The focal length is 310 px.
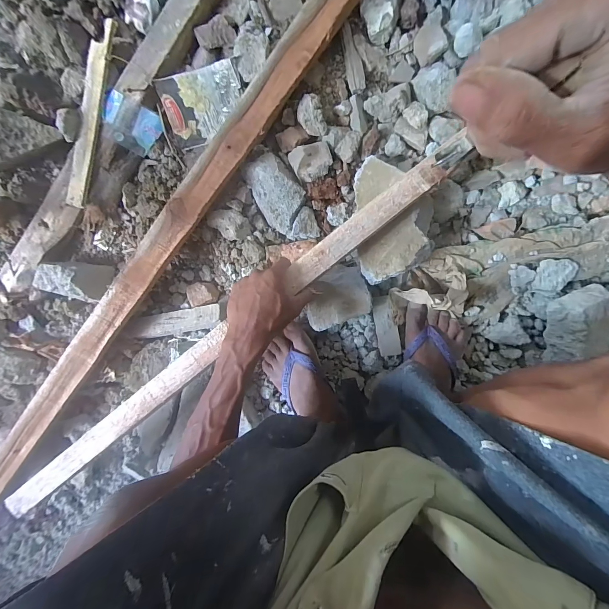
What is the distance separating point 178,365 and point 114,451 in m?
0.398

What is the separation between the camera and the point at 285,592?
0.210 metres

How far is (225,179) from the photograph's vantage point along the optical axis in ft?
1.658

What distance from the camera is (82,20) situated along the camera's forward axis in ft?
1.589

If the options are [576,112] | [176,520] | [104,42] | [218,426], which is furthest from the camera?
[104,42]

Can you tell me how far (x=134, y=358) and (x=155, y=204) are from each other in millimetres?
302

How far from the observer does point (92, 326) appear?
0.564 m

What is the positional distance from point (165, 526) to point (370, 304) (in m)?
0.418

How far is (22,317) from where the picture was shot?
631mm

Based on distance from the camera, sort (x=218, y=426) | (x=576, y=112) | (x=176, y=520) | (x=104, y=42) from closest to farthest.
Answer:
(x=576, y=112) < (x=176, y=520) < (x=218, y=426) < (x=104, y=42)

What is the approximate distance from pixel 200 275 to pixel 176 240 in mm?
117

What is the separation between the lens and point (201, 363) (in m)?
0.473

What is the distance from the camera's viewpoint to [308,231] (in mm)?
573

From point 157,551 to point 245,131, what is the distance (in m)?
0.507

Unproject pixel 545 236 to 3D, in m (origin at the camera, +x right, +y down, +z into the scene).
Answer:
(0.410, -0.118, 0.520)

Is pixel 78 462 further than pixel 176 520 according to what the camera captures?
Yes

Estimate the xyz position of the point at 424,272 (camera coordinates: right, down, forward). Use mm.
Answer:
(219, -60, 565)

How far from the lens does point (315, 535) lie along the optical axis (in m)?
0.249

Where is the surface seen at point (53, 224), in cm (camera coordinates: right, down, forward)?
(-46.7, -15.0, 58.4)

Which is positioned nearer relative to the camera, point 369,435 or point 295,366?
point 369,435

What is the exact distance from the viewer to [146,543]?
18.8 centimetres

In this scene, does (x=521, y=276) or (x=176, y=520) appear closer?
(x=176, y=520)

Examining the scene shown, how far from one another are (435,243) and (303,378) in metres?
0.350
